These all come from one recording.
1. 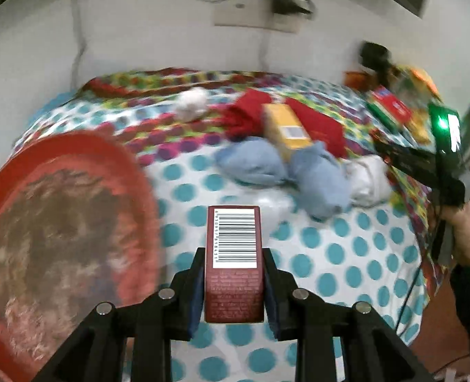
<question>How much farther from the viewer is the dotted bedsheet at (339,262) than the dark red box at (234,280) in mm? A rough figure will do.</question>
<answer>97</answer>
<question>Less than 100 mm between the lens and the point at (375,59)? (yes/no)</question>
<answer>No.</answer>
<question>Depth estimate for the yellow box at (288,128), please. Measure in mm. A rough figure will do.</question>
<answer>228</answer>
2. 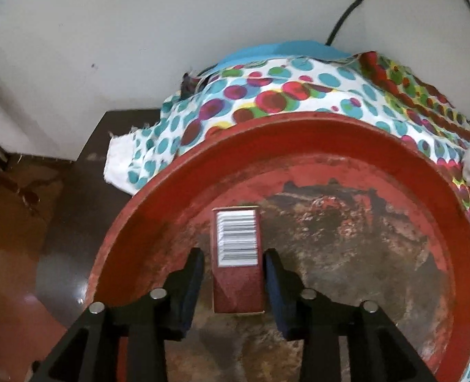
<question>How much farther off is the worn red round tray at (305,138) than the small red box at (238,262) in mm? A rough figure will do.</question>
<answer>46</answer>
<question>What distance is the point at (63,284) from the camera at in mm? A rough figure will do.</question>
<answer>267</answer>
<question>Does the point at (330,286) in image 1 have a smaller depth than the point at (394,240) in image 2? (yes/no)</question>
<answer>No.</answer>
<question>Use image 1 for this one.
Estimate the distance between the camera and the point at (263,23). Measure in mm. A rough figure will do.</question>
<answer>312</answer>
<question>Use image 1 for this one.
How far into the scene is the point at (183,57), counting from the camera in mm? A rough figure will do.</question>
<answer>346</answer>
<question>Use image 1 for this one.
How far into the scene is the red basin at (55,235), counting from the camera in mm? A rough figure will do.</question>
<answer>169</answer>
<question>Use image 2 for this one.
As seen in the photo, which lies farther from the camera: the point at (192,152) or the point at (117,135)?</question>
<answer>point at (117,135)</answer>
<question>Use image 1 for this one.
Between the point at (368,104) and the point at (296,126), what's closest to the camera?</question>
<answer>point at (296,126)</answer>
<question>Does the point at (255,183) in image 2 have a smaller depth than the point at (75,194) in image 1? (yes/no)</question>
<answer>Yes.</answer>
